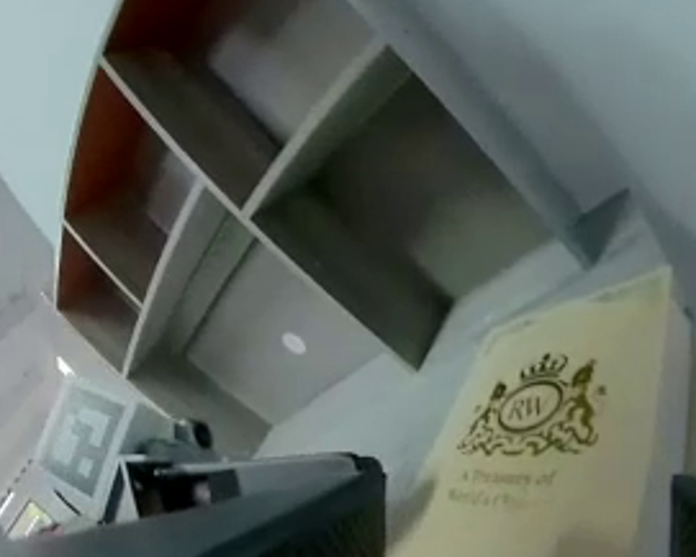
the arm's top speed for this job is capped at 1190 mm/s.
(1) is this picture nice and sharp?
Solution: no, it's fairly soft and blurry, with a grainy look.
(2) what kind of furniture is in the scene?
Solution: a shelf unit with open compartments
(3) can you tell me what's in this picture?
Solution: a tilted view of a mostly empty shelf unit with open compartments, a pale yellow item printed with a crest and the letters rw, and dark gripper parts along the bottom edge.
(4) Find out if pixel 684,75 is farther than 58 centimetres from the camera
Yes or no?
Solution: no
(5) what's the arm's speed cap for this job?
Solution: it's capped at 1190 mm/s.
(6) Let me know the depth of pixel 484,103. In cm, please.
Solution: around 38.1 centimetres
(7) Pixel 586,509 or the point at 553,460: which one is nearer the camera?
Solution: pixel 586,509
